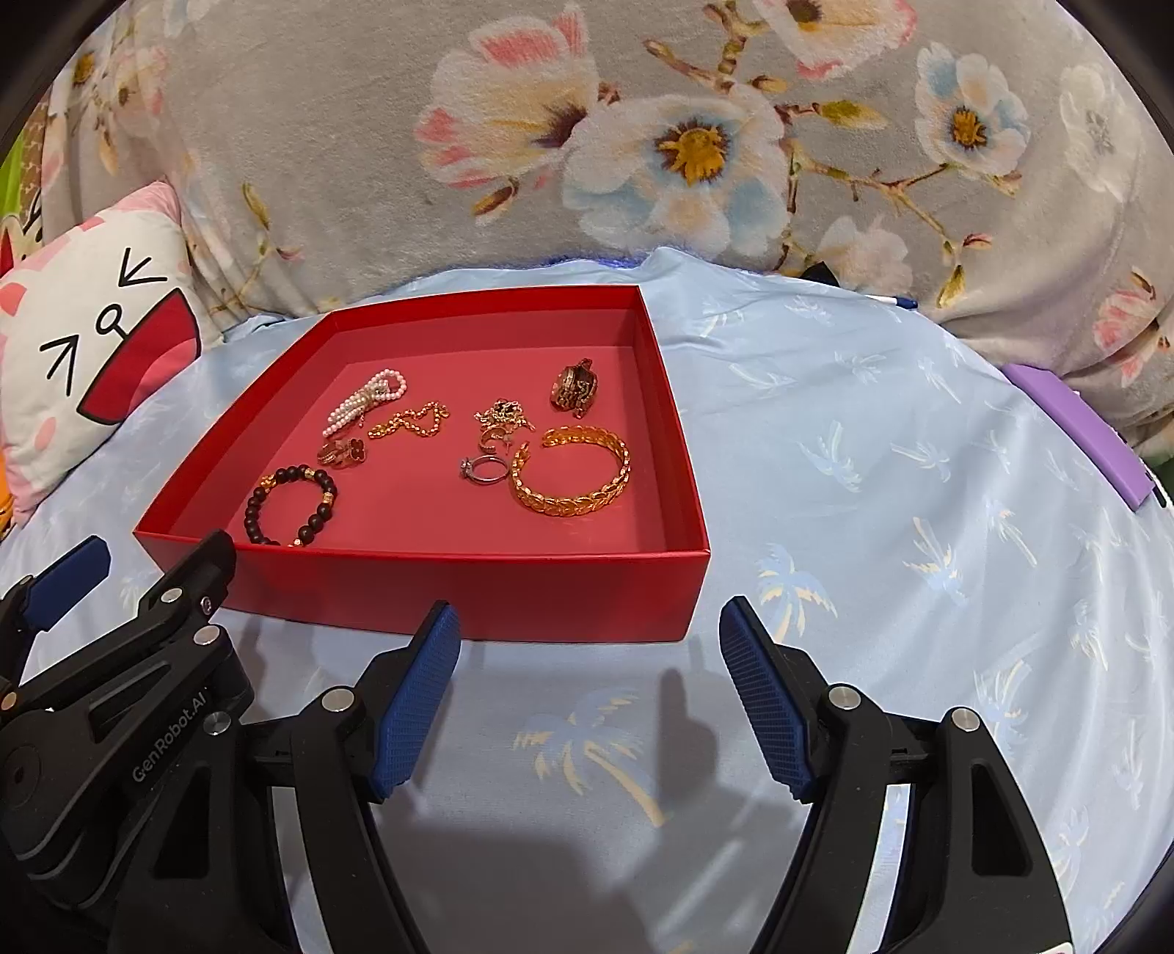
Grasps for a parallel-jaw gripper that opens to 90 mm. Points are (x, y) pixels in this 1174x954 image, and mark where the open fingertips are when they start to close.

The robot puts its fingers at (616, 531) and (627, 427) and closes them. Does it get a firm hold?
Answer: No

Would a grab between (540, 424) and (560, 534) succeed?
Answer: Yes

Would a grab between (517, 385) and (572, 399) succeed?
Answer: No

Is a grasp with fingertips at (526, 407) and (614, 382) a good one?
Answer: Yes

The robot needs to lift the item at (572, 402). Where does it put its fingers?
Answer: [[552, 382], [618, 401]]

